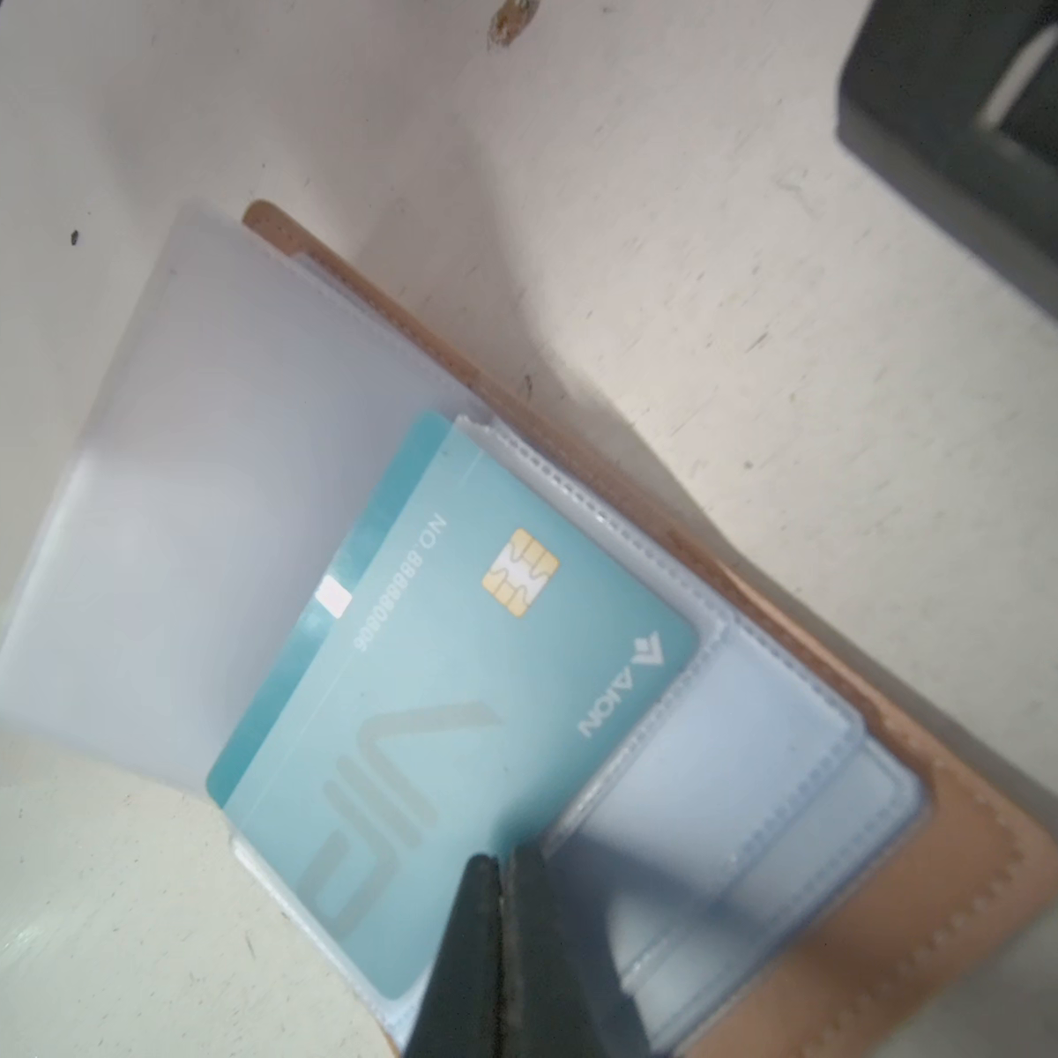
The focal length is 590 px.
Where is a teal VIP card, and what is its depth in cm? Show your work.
Location: (480, 651)
Edges: (274, 873), (569, 523)
Apparent span = sqrt((569 - 274)**2 + (873 - 523)**2) = 458 px
Actual span ~ 7.2 cm
Distance = focal length * actual span / apparent span = 590 * 7.2 / 458 = 9.3 cm
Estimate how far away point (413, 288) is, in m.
0.129
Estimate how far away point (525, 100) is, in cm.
11.9
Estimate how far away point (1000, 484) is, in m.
0.073
